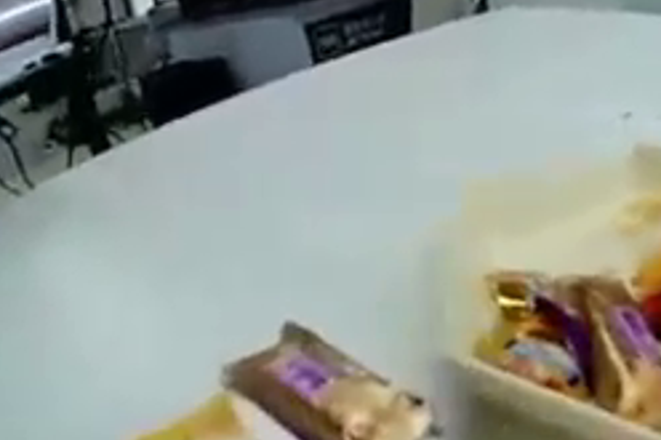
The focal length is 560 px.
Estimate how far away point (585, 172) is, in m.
0.275
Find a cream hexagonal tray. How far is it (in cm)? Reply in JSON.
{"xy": [553, 222], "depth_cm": 26.7}
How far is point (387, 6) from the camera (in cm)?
222.1
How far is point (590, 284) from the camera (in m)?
0.197
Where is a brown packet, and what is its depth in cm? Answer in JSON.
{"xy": [353, 417], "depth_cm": 18.3}
